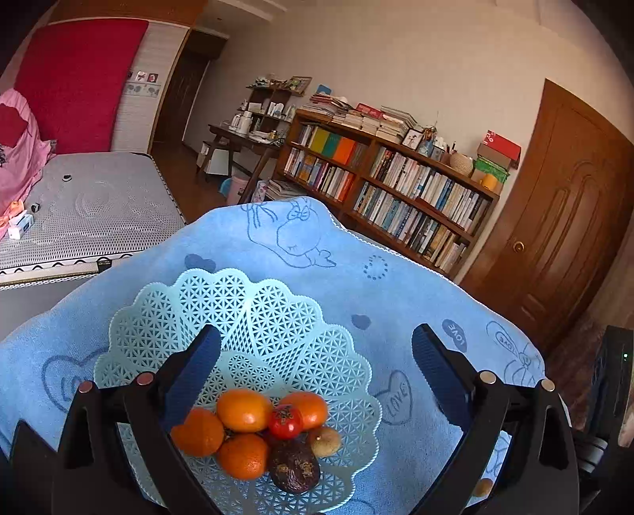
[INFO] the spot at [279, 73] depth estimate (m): 2.24
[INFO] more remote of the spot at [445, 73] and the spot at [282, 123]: spot at [282, 123]
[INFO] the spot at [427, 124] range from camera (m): 1.28
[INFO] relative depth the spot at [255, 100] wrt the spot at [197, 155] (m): -1.35
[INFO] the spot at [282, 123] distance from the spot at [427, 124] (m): 1.55
